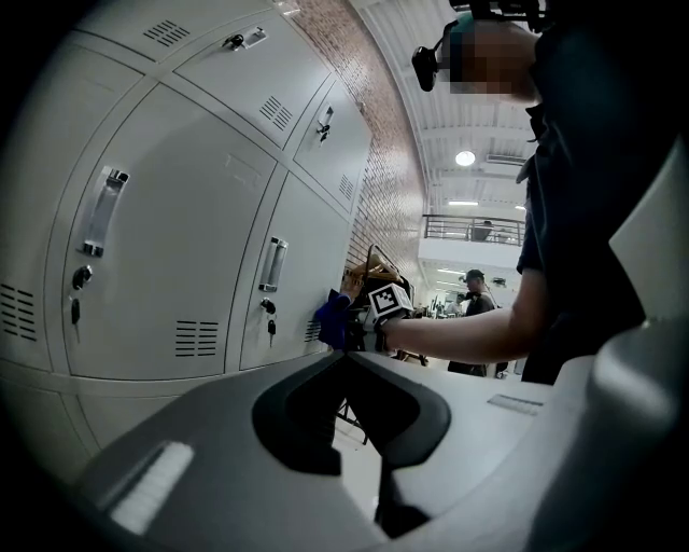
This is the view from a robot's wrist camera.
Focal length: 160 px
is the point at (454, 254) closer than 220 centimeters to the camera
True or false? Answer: False
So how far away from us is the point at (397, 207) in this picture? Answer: ~246.6 centimeters
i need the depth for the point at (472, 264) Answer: ~368.5 centimeters
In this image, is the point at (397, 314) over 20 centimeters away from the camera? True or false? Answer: True
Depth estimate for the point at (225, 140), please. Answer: ~18.3 centimeters
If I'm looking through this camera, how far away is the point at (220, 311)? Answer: ~22.8 centimeters
